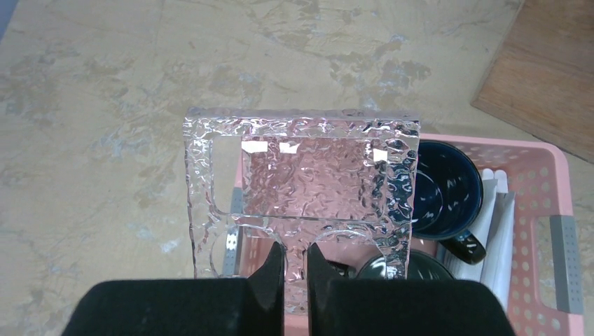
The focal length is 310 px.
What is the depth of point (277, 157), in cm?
13.1
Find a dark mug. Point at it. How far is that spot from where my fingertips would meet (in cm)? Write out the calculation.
Where the fingertips would meet: pixel (297, 246), depth ≈ 14.6 cm
Dark mug: pixel (448, 183), depth ≈ 30.6 cm
Forward = object depth - fingertip depth = 30.6 - 14.6 = 16.0 cm
Right of the fingertips ≈ 15.0 cm
Down from the fingertips ≈ -2.4 cm
Straight-line distance = √(forward² + right² + down²) = √(16.0² + 15.0² + (-2.4)²) = 22.1 cm
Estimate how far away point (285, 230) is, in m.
0.14
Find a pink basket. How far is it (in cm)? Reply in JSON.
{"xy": [533, 162], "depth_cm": 29.2}
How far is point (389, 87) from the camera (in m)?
0.38
